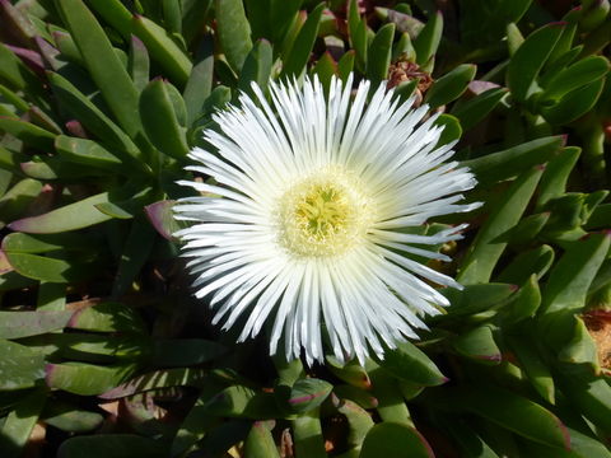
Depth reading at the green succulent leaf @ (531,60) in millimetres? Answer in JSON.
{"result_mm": 252}
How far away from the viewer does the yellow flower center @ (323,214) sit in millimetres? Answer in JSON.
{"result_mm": 255}
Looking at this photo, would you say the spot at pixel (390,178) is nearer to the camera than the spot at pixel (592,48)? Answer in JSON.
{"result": true}
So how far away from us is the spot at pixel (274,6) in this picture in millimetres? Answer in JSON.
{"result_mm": 255}
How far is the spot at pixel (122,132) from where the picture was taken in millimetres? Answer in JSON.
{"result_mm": 249}
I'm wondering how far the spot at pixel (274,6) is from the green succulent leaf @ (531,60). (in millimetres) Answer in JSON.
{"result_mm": 71}
